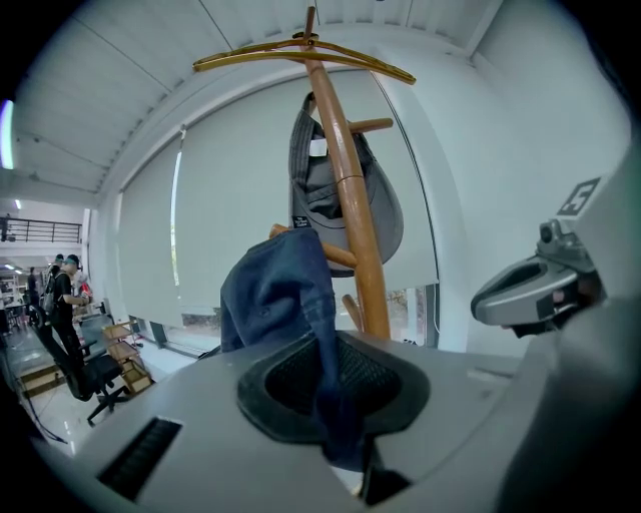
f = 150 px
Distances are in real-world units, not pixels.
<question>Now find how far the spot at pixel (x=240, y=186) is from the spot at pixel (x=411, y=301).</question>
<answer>About 1375mm.</answer>
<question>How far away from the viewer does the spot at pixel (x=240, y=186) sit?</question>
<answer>Around 806mm.</answer>
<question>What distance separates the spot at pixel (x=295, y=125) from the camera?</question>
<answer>Roughly 199mm.</answer>
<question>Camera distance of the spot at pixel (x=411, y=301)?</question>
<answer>It's about 983mm away.</answer>
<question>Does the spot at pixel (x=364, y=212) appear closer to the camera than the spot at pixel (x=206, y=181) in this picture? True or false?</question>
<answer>True.</answer>
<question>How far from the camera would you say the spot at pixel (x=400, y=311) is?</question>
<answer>I'd estimate 1036mm.</answer>
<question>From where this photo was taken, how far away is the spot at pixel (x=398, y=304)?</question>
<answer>Roughly 1042mm from the viewpoint.</answer>
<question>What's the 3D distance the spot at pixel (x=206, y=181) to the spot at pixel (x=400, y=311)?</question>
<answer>1696mm</answer>
